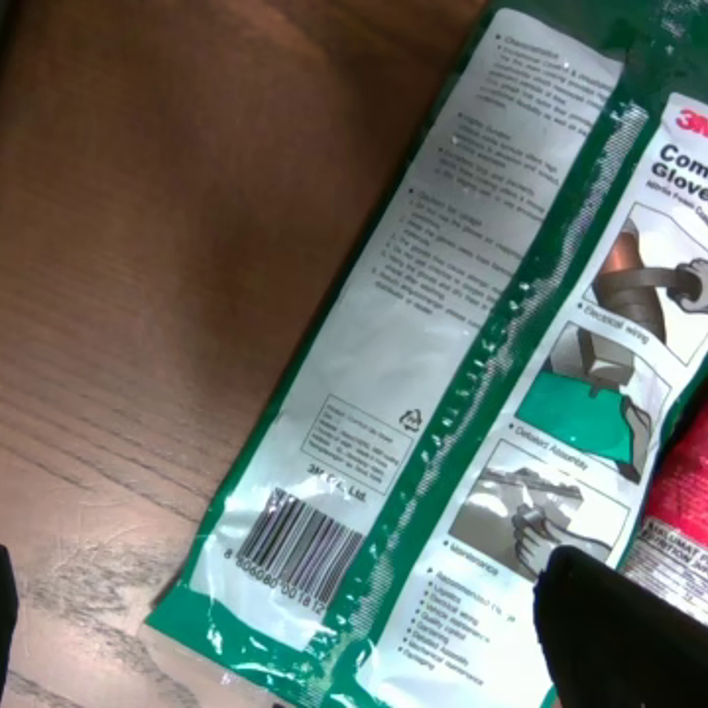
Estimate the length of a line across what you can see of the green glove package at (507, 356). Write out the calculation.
Actual size ≈ 12.7 cm
Opposite edges: (347, 268), (664, 443)
Size in the image = √((664 − 347)² + (443 − 268)²) = 362 px
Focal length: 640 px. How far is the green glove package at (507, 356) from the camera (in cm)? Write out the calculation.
Distance from the camera = focal length × actual size ÷ size in the image = 640 × 12.7 ÷ 362 = 22.5 cm
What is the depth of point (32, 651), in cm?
23.1
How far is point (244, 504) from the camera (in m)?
0.225
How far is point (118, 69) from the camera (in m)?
0.233
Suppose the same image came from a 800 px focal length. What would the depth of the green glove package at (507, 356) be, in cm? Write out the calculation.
Distance from the camera = focal length × actual size ÷ size in the image = 800 × 12.7 ÷ 362 = 28.1 cm
